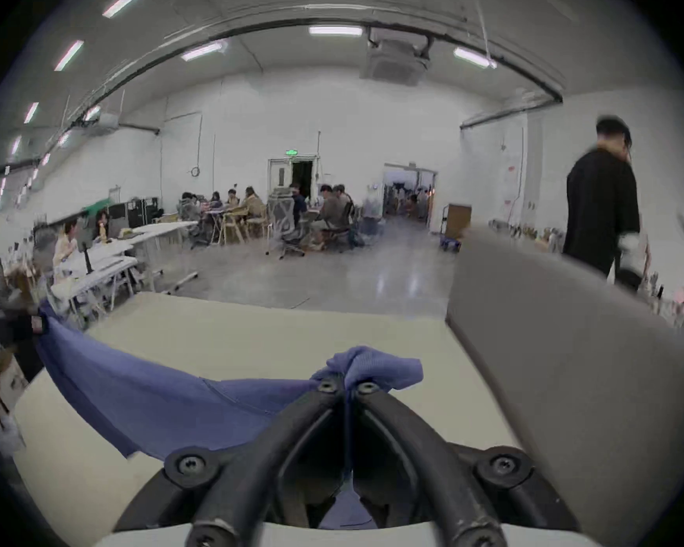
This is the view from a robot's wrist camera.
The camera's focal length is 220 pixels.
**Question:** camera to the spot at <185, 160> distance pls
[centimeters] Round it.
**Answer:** approximately 579 centimetres

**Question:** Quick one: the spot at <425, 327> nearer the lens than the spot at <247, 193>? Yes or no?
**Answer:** yes

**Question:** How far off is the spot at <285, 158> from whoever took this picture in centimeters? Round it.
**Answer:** approximately 602 centimetres

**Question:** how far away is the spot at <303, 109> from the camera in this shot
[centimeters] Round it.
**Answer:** approximately 546 centimetres

